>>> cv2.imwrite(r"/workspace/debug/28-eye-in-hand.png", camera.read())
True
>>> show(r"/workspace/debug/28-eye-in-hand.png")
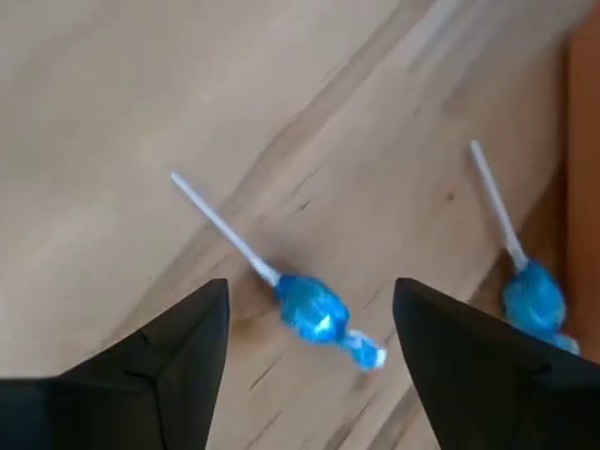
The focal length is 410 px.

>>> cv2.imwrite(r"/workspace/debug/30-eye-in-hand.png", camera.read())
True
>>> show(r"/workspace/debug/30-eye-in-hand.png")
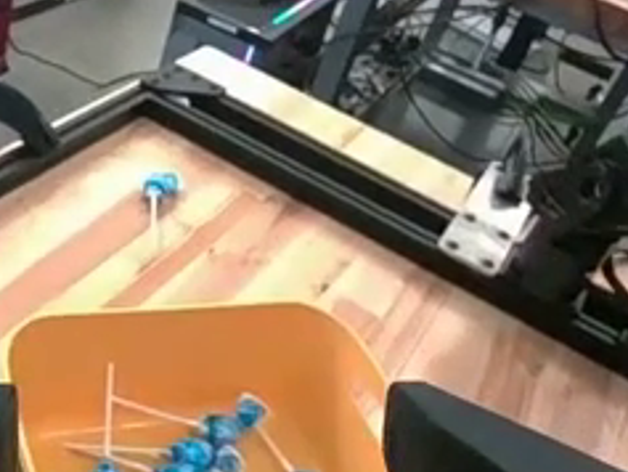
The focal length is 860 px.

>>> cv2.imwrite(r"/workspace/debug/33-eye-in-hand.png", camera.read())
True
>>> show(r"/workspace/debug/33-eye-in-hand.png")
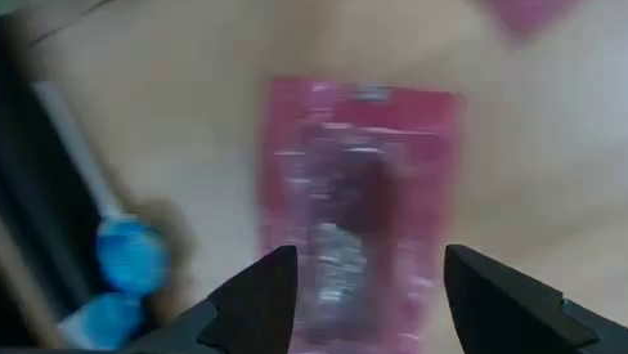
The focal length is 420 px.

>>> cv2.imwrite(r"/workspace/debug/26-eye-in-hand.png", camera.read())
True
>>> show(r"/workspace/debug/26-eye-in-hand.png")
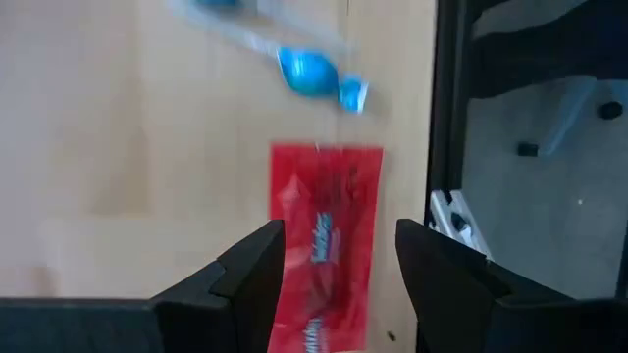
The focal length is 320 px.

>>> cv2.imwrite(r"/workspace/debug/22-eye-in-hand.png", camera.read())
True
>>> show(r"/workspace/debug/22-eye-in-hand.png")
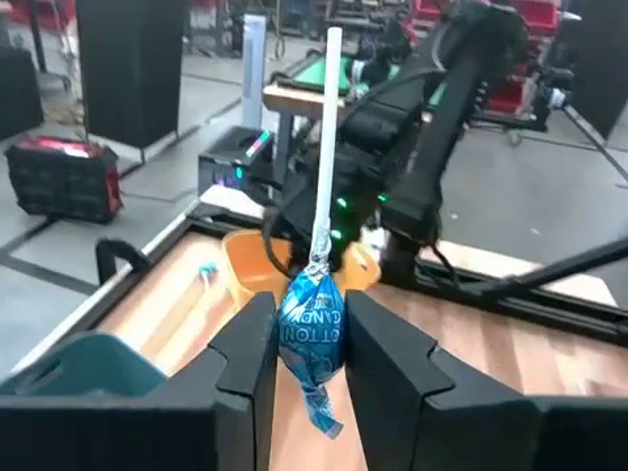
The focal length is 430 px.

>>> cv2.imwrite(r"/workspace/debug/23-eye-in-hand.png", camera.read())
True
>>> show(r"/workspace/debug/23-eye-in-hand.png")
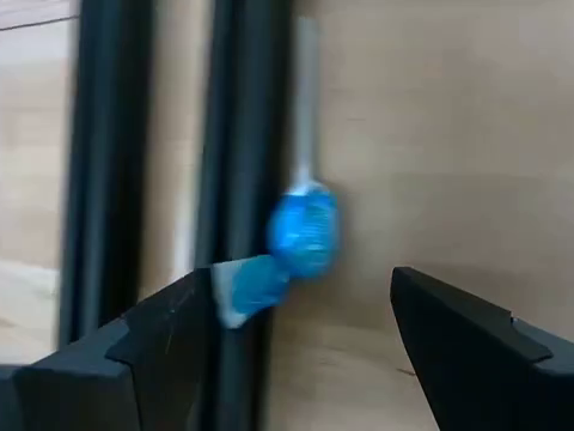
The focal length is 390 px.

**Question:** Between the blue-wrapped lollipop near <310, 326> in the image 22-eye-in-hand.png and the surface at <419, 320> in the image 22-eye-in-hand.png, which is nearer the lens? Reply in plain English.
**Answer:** It's the blue-wrapped lollipop near <310, 326> in the image 22-eye-in-hand.png.

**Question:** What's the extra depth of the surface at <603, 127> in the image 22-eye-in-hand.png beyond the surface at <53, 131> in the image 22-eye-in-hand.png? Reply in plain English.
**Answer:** Just about 1003mm.

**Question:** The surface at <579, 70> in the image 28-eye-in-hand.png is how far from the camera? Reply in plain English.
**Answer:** 185mm.

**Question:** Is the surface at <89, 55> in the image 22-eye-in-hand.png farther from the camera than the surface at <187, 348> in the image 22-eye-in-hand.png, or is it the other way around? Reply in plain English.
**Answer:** It's the surface at <89, 55> in the image 22-eye-in-hand.png.

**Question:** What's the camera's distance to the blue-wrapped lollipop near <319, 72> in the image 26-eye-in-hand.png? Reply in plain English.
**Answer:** It's 141mm away.

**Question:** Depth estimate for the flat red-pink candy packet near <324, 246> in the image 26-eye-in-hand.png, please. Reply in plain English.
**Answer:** Around 167mm.

